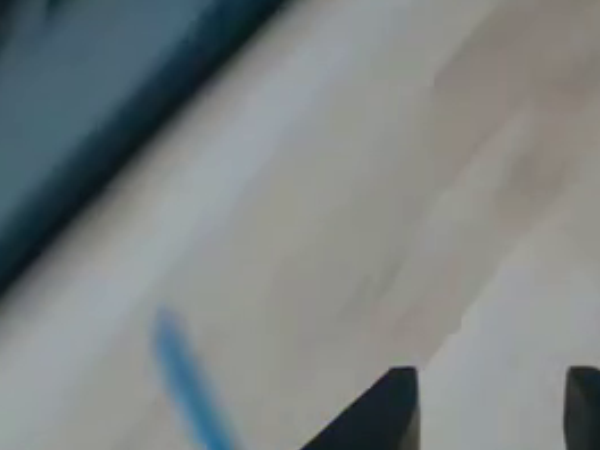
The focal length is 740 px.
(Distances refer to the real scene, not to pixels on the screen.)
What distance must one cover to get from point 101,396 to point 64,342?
40 millimetres

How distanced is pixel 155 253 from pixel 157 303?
0.029m

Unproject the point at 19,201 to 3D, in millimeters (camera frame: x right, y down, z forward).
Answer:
(-143, -11, 415)

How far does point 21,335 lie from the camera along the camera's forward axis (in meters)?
0.386

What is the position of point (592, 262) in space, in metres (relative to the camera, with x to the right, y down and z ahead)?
(0.122, 0.015, 0.293)

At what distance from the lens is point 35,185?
1.369 ft

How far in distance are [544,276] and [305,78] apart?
0.181 metres

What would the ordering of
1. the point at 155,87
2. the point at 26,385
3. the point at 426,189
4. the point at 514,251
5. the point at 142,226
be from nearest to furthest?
1. the point at 514,251
2. the point at 426,189
3. the point at 26,385
4. the point at 142,226
5. the point at 155,87

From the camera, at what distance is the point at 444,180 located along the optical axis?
0.343 meters

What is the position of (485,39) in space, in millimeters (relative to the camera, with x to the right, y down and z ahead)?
(97, -97, 381)

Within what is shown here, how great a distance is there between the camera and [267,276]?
1.152 ft

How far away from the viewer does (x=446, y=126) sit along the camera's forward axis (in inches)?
14.17

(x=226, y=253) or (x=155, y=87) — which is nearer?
(x=226, y=253)

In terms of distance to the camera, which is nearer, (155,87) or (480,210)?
(480,210)

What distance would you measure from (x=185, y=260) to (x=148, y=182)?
0.193ft

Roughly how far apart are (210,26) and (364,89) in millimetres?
114

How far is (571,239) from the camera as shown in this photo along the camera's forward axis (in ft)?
0.990

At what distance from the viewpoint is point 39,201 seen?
0.411m

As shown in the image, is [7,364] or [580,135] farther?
[7,364]

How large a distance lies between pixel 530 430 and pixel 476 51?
0.202 metres

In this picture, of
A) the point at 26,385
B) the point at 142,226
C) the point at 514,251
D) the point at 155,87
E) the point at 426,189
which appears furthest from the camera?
the point at 155,87

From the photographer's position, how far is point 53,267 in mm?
403

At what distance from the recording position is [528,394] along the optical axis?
10.79 inches
